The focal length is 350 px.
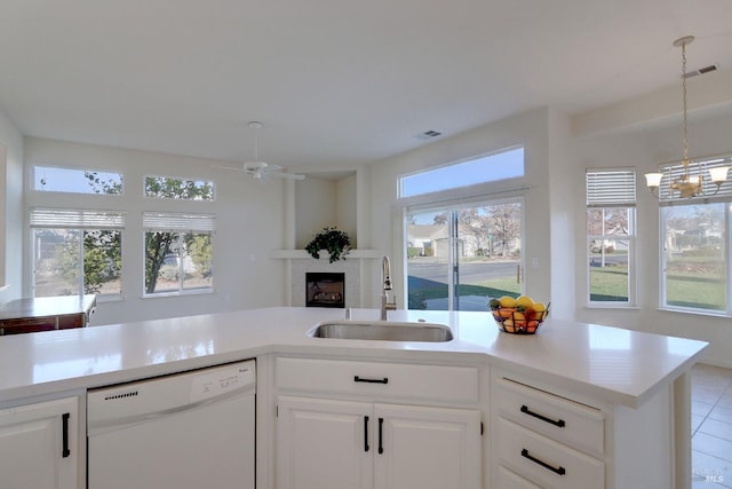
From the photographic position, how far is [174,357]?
1.40 meters

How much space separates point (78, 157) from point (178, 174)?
4.20ft

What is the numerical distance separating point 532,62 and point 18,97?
16.1 ft

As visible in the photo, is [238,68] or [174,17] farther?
[238,68]

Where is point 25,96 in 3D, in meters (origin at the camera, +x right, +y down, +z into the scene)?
(-3.37, -1.46, 3.51)

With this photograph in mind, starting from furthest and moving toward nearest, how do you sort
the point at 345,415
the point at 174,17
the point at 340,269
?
the point at 340,269 > the point at 174,17 > the point at 345,415

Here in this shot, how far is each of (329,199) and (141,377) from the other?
6199 mm

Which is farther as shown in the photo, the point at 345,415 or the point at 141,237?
the point at 141,237

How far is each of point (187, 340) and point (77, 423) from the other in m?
0.50

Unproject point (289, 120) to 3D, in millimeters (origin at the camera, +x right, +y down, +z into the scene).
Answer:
(-911, -1479, 4234)

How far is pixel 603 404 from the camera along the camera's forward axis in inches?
43.2

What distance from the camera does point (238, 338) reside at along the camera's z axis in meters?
1.69

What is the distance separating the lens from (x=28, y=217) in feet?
15.5

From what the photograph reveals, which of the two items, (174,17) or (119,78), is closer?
(174,17)

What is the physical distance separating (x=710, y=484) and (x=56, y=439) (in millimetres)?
3188

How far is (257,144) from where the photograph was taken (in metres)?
5.22

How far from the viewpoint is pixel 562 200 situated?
410cm

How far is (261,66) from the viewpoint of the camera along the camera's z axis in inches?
118

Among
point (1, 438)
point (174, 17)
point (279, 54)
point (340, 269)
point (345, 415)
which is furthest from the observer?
point (340, 269)

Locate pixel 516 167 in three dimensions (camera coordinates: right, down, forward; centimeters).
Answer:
(183, -93, 431)

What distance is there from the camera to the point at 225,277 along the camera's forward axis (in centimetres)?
615

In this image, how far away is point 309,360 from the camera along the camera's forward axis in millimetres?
1575

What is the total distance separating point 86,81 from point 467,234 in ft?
15.1
